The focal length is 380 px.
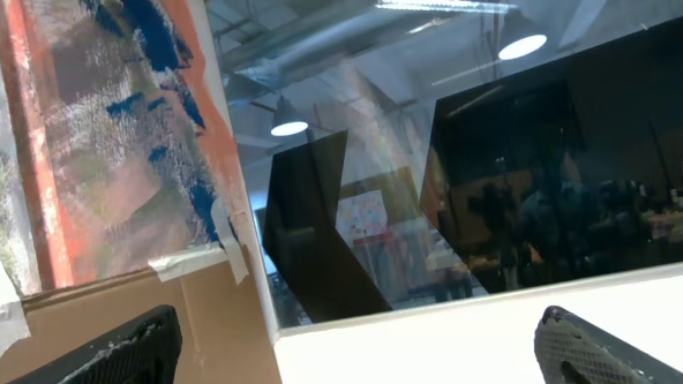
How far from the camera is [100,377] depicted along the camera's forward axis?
0.069 meters

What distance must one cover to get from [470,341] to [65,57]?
880 millimetres

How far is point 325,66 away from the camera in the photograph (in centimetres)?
88.0

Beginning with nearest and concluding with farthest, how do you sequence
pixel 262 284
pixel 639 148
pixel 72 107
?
pixel 72 107, pixel 639 148, pixel 262 284

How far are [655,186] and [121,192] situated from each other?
36.99 inches

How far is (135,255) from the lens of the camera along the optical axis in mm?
630

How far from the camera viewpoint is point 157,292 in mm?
647

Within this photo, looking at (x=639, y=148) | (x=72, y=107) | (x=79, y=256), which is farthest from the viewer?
(x=639, y=148)

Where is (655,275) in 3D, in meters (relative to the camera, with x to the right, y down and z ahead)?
(0.558, 0.148, 0.637)

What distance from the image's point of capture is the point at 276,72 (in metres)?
0.927

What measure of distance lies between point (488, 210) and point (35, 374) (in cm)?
77.6

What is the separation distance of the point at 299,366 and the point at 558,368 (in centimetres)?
88.1

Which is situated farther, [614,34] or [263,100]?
[263,100]

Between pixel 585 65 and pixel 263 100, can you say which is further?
pixel 263 100

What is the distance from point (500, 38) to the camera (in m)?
0.743

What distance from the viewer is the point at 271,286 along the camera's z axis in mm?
933

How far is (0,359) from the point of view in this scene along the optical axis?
1.448 ft

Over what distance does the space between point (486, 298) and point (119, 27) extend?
0.897m

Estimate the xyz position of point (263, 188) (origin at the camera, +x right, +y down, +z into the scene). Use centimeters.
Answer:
(-19.4, -0.8, 94.5)

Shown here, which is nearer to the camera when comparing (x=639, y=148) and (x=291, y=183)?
(x=639, y=148)

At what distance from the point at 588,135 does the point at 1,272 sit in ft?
3.061

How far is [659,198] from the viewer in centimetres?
65.0

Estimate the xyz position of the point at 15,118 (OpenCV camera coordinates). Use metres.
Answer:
(-0.449, -0.102, 0.528)
